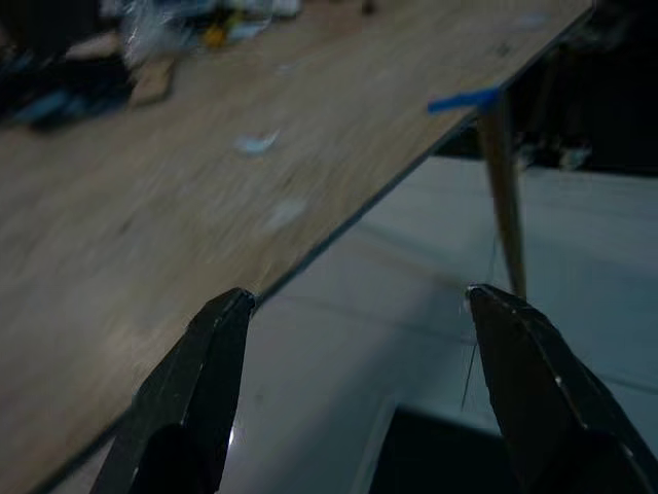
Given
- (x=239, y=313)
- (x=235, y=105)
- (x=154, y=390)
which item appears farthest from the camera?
(x=235, y=105)

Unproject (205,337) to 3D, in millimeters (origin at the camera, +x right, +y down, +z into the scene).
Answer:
(-25, 18, 81)

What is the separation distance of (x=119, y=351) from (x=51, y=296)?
0.074m

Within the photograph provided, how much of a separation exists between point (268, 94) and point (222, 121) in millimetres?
65

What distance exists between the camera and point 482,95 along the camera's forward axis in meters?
0.375

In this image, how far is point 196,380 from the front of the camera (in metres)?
0.071

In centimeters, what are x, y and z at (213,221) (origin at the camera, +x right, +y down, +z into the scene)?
(-8.1, -1.6, 28.4)

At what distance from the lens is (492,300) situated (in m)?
0.099

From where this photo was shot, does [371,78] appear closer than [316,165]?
No

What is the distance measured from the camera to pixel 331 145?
0.340m

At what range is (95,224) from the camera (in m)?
0.299

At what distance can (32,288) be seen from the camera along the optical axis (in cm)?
25.7

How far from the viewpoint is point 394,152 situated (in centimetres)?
32.1

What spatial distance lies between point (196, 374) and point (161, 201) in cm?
26.5

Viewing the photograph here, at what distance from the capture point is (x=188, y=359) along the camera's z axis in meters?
0.076

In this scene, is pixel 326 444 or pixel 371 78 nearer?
pixel 371 78

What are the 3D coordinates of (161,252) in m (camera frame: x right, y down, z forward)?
(-0.109, 0.004, 0.267)

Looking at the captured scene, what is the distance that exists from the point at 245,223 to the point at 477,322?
0.647 feet

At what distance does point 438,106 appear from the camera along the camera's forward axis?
36.7 cm

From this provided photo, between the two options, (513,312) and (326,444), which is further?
(326,444)

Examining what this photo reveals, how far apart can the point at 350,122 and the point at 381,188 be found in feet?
0.333

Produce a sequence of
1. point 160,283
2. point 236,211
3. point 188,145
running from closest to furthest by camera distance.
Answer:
point 160,283
point 236,211
point 188,145

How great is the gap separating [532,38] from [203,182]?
39.3cm
